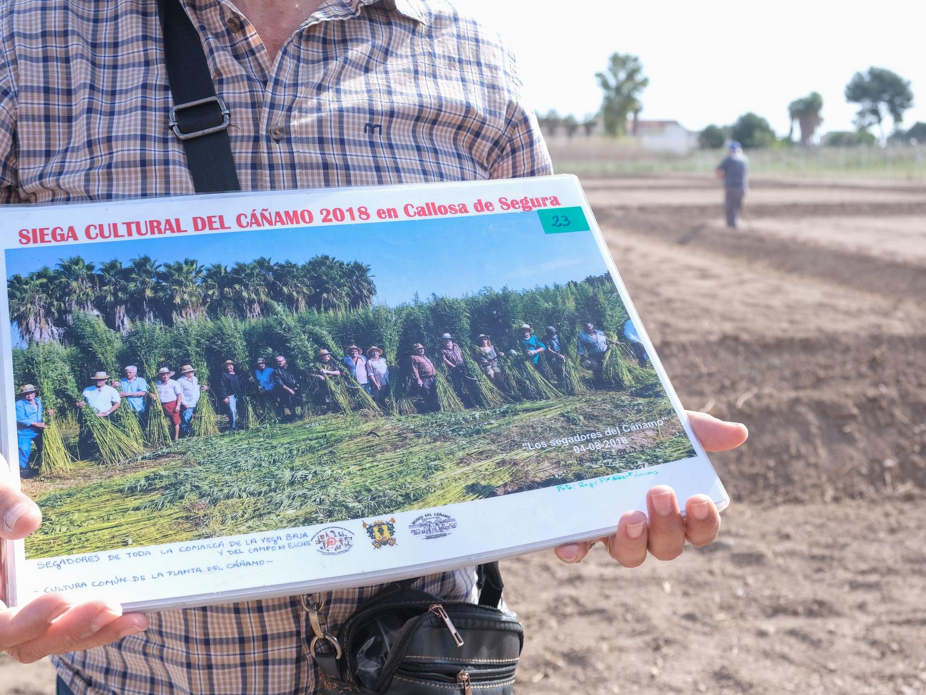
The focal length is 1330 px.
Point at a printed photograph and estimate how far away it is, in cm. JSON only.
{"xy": [319, 377], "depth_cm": 81.9}
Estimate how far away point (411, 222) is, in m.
0.868
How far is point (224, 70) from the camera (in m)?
0.893
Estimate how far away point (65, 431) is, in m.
0.770
